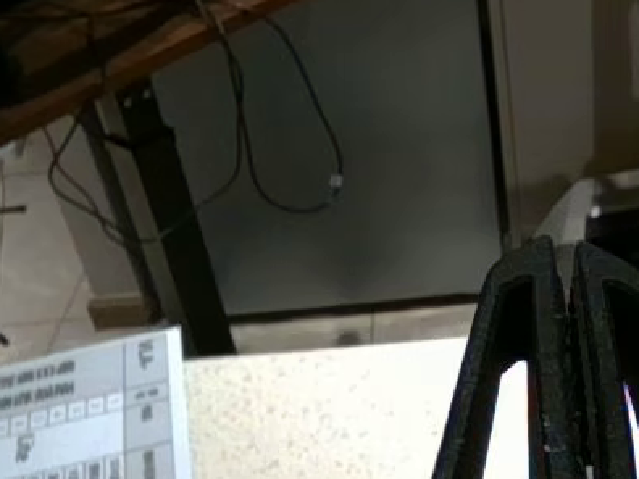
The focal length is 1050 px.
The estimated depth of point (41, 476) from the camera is 0.46m.
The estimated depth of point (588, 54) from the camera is 1.66m.
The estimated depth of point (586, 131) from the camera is 1.73m.
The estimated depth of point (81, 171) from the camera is 1.86m.
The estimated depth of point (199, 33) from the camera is 0.97m.
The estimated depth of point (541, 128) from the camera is 1.74m.
